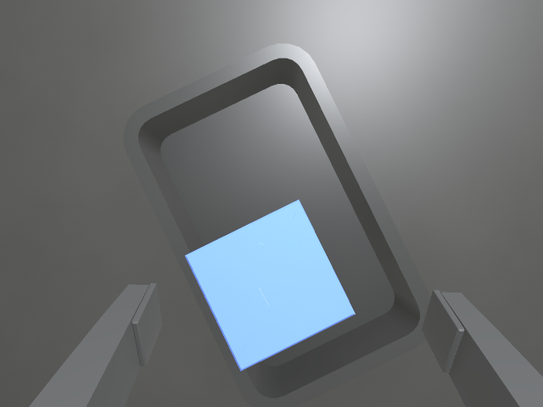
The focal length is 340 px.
(1) Relative to my fingertips, how far to the side is the cube at (270, 285) (metres)?
Solution: Left 0.007 m
(2) Does the TCP fall short of the spot at pixel (443, 248) after 0.1 m along its heading? Reply YES or NO.
Solution: NO
(3) How far must the end effector travel sideways and vertically to aim directly at the spot at pixel (27, 76) (metres)?
Solution: Left 0.135 m and up 0.056 m
(4) What is the distance that the fingertips are from the spot at pixel (495, 259) (metres)?
Solution: 0.132 m
